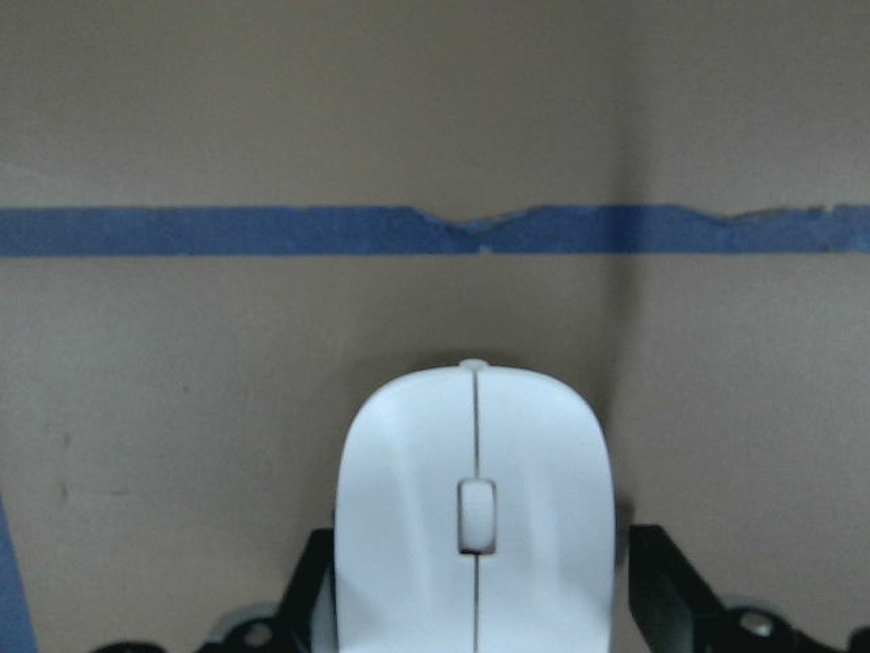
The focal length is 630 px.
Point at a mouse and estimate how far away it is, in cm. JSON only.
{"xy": [476, 531], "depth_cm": 12.4}
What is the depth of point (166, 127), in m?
0.12
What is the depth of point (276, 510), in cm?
14.8
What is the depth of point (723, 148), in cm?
12.5
